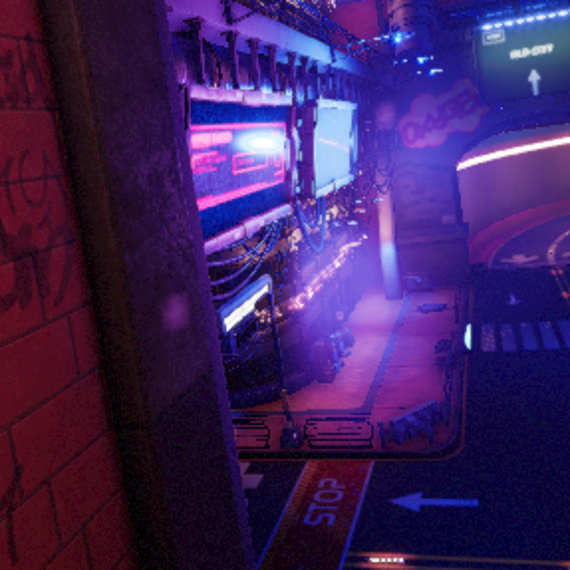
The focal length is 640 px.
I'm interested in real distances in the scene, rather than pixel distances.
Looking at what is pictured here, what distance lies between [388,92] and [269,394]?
2088 centimetres

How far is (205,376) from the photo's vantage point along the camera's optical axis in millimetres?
6163

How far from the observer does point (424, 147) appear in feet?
154

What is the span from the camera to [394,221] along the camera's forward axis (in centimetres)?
4662

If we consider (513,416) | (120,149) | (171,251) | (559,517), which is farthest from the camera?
(513,416)

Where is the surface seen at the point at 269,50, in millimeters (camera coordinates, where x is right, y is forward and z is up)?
(-426, 16859, 6552)

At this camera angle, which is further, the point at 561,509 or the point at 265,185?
the point at 561,509

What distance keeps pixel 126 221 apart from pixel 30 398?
1.44 metres

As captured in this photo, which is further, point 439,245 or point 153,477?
point 439,245

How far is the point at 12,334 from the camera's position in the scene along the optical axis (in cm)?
423

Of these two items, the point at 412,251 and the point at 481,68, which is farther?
the point at 412,251

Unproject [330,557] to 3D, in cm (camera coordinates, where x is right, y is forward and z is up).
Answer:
(142, 2059, -804)

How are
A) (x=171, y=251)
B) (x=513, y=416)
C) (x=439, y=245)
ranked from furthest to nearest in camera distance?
1. (x=439, y=245)
2. (x=513, y=416)
3. (x=171, y=251)

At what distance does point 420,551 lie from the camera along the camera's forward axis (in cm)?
2017

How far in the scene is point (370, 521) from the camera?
22.0 metres

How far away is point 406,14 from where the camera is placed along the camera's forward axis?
4108 centimetres

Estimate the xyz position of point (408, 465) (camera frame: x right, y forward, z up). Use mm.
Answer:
(4657, 24912, -6550)

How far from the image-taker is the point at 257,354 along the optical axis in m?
31.6

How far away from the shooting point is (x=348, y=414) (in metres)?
29.5

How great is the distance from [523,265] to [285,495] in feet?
115

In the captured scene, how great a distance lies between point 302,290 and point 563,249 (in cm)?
3237

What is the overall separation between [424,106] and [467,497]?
31.7 metres

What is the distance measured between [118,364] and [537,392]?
2739 centimetres
